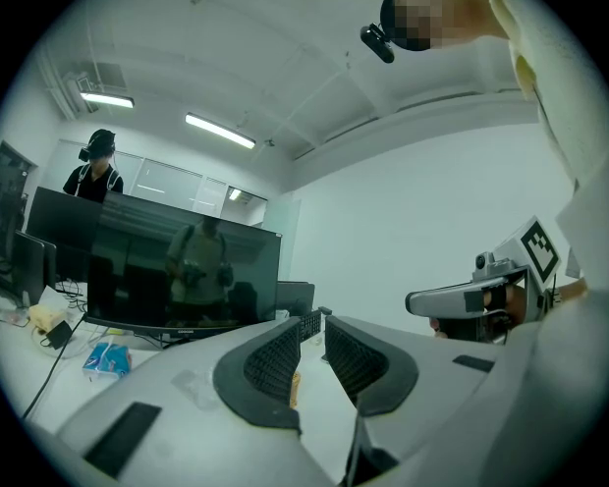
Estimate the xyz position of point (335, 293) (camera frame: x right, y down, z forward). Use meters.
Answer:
(0.360, 0.582, 1.654)

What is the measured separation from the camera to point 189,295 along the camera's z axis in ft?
1.170

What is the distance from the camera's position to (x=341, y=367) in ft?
0.243

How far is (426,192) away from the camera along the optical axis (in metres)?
1.093

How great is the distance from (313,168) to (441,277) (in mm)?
2805

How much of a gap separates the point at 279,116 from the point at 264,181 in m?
1.367

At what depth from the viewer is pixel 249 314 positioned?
1.551 feet

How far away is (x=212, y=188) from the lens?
7.965 feet

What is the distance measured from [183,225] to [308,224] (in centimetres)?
200.9

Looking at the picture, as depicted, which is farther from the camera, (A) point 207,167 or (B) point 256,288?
(A) point 207,167

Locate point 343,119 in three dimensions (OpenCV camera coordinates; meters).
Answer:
(0.680, -2.245, 2.153)

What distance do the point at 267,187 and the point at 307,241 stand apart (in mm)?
1757

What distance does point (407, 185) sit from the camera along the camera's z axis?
1259 mm

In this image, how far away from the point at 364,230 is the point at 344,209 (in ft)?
1.436

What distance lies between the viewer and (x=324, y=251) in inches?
76.05

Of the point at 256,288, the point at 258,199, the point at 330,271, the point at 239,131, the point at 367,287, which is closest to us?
the point at 256,288

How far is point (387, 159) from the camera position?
4.882 ft

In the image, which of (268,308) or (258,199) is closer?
(268,308)

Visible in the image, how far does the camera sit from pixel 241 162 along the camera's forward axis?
274.4cm

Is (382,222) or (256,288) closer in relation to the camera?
(256,288)

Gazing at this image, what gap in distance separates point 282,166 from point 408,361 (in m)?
3.895

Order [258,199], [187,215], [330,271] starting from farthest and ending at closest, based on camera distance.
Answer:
[258,199]
[330,271]
[187,215]

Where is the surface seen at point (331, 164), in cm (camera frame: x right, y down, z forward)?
(47.2, -140.7, 241.7)
